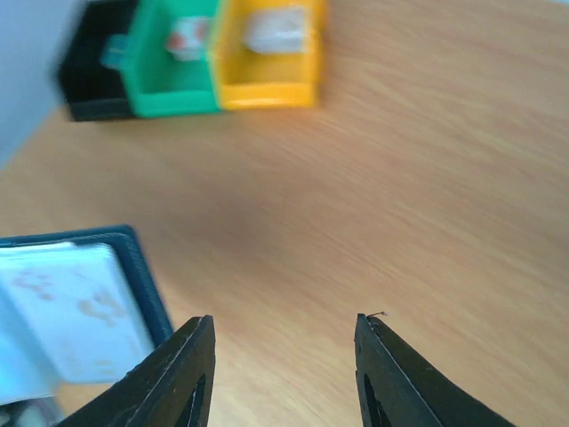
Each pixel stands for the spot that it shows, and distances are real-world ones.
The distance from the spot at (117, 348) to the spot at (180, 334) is 137 mm.
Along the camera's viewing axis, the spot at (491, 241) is 331 mm out.
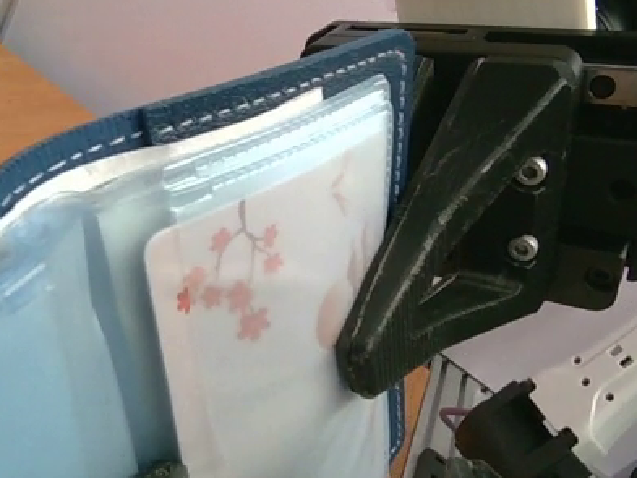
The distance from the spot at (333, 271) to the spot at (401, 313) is 18 mm.
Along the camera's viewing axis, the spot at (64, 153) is 73 mm out.
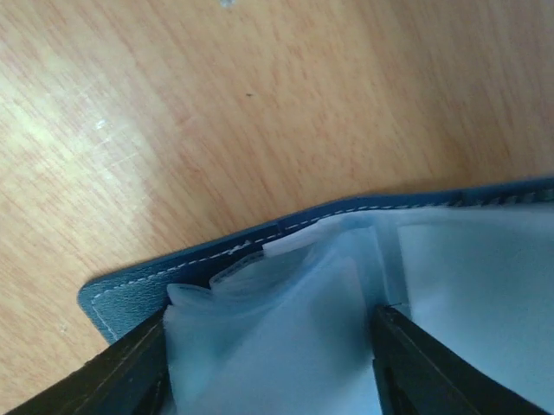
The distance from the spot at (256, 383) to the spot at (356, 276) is 35 mm.
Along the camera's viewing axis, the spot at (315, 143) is 80 mm out.
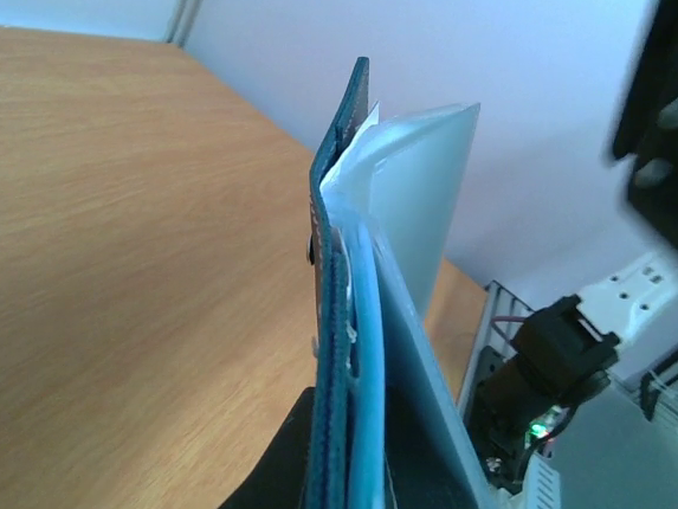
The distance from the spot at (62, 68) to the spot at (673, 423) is 1023 mm.
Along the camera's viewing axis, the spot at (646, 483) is 556 mm out.
